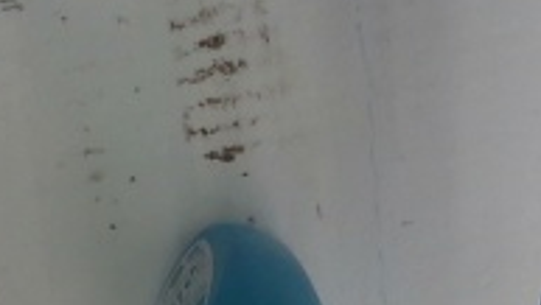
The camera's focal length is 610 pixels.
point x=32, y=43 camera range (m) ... 0.239
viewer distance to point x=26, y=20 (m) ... 0.238
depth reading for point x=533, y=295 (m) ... 0.288
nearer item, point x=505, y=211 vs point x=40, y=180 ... point x=40, y=180
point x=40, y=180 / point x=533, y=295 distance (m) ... 0.226
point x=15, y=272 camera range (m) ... 0.246
